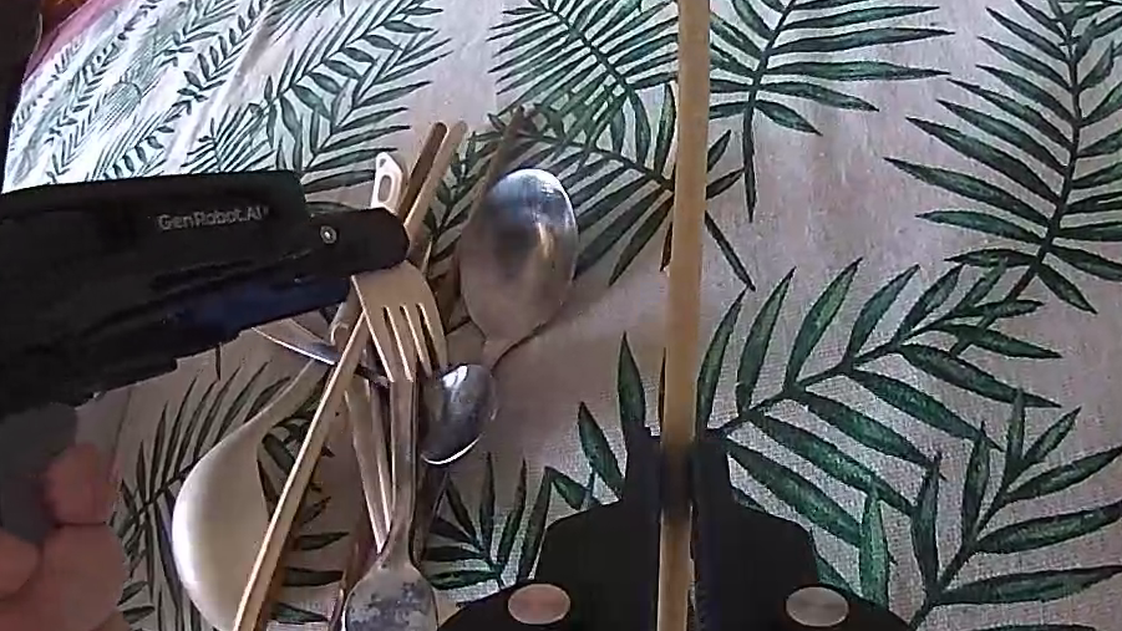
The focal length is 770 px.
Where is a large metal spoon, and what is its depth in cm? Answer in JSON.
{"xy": [517, 254], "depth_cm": 21.7}
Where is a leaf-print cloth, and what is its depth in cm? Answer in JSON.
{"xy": [1112, 327], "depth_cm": 16.0}
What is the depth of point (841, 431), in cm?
17.2
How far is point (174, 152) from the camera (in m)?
0.372
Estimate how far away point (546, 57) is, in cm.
28.4
